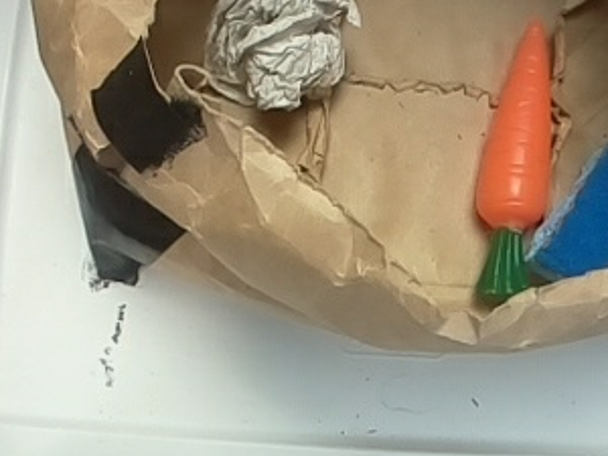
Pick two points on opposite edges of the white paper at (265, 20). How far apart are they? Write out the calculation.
Actual size: about 5.5 cm
Opposite edges: (215, 6), (341, 43)
Size in the image = sqrt((341 - 215)^2 + (43 - 6)^2) = 131 px
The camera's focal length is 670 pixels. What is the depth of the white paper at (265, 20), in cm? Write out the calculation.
Depth = focal length * actual size / size in the image = 670 * 5.5 / 131 = 28.1 cm
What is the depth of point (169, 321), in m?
0.30
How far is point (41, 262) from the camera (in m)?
0.30
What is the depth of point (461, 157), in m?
0.30
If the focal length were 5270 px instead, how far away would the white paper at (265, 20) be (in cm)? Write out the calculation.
Depth = focal length * actual size / size in the image = 5270 * 5.5 / 131 = 221.3 cm
